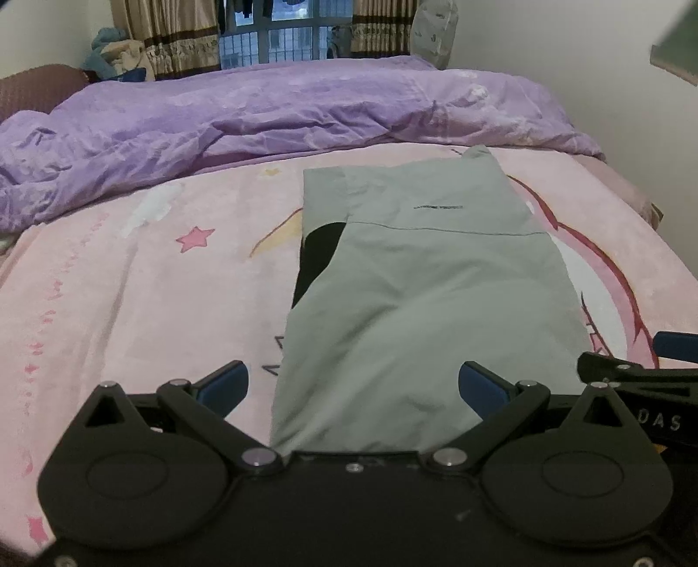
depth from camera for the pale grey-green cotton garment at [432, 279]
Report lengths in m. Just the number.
0.265
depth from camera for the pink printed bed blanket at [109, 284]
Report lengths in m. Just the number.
0.292
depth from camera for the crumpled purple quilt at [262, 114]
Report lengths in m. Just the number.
0.512
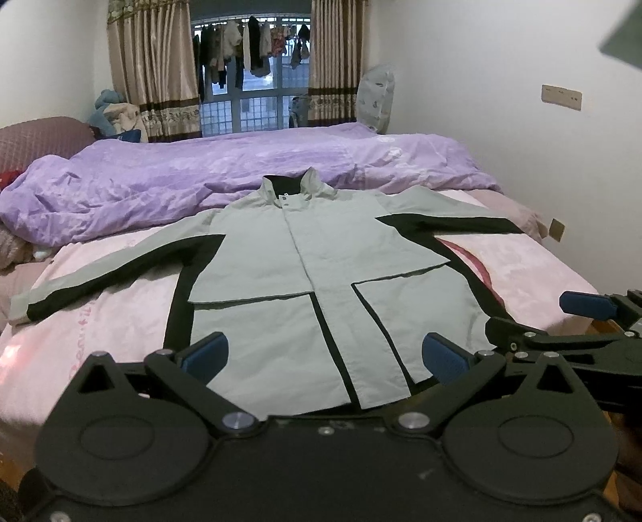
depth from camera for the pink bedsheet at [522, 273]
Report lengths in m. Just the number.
0.486
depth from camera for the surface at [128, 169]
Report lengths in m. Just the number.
1.036
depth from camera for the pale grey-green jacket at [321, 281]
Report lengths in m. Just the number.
0.495
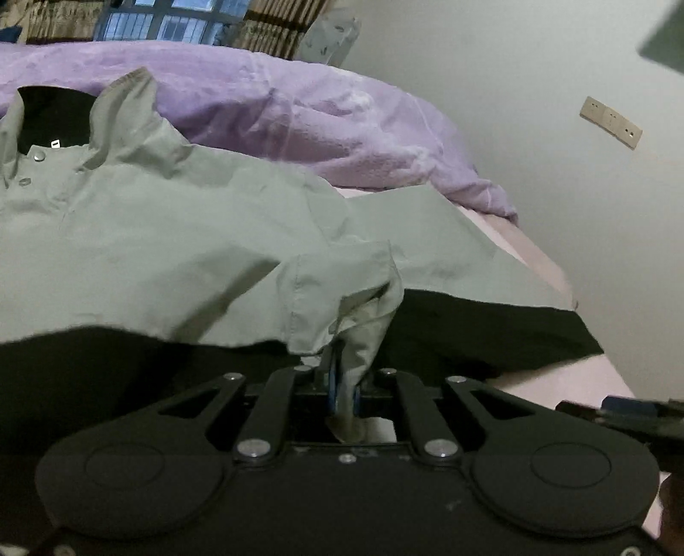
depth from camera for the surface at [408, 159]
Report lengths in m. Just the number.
0.373
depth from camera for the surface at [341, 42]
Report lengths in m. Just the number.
1.750
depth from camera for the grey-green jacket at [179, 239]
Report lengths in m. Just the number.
0.149
